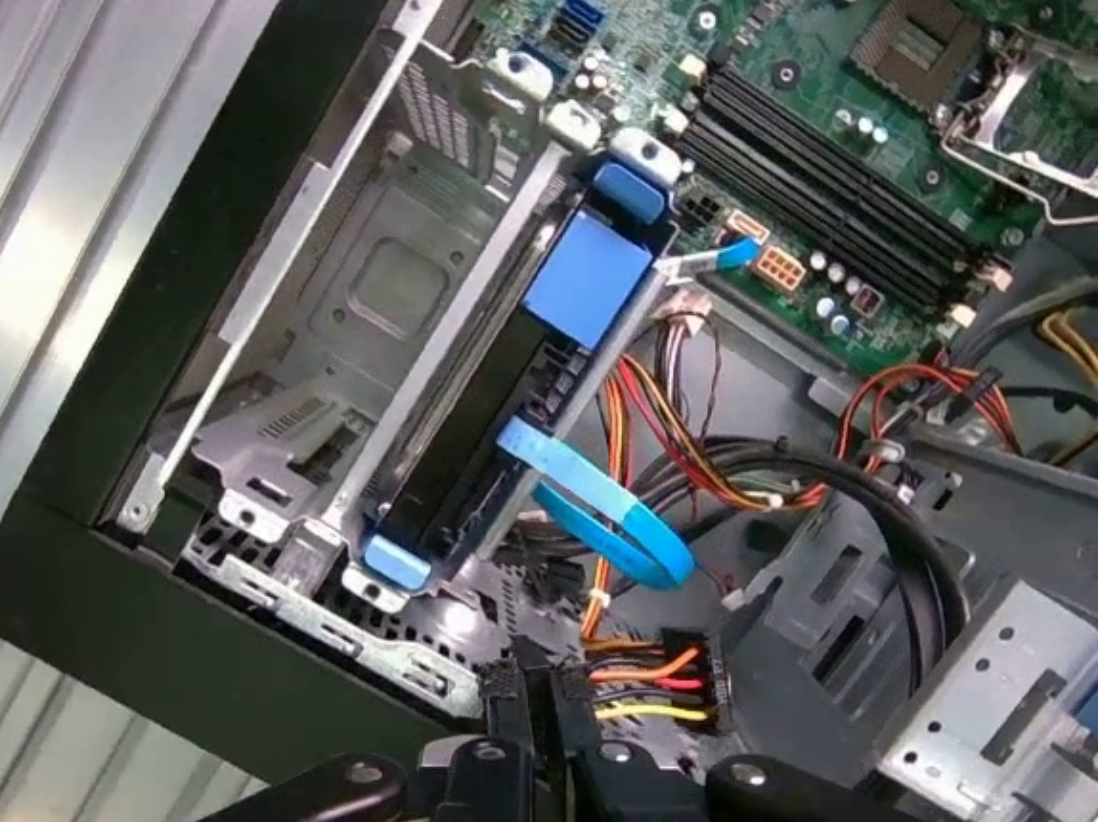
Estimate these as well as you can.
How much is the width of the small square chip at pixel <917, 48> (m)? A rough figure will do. 0.04 metres
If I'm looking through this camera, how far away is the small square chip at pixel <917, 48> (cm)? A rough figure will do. 30 centimetres
